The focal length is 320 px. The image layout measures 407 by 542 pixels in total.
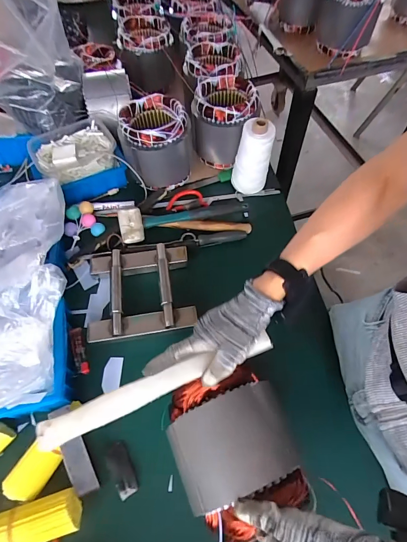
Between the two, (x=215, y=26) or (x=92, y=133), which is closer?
(x=92, y=133)

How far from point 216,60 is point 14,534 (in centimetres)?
100.6

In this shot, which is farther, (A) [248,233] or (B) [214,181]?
(B) [214,181]

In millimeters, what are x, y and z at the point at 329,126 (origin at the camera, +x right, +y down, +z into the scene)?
(539, -621, 1390)

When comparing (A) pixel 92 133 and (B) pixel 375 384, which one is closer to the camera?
(B) pixel 375 384

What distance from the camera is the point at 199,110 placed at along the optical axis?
0.706 metres

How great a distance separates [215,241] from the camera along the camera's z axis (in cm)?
68.2

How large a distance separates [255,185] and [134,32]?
55.6 cm

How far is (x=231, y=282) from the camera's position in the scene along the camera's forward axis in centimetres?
70.0

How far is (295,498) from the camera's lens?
0.359 metres

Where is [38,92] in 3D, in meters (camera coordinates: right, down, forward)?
(-0.324, -0.352, 0.638)

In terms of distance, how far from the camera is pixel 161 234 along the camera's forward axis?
690 mm

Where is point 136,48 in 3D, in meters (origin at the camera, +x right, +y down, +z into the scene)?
(-0.172, -0.572, 0.834)

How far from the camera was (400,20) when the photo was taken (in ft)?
3.553

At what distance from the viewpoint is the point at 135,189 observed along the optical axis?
76.0 centimetres

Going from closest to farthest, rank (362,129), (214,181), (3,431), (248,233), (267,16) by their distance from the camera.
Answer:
(3,431) < (248,233) < (214,181) < (267,16) < (362,129)

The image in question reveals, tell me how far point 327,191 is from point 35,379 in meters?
1.916

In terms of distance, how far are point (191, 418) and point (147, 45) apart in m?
0.879

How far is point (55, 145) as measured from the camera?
0.689 m

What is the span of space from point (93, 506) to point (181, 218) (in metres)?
0.516

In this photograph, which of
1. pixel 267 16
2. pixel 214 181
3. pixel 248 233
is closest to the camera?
pixel 248 233

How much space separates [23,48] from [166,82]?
409mm

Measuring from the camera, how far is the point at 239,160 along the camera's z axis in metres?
0.700
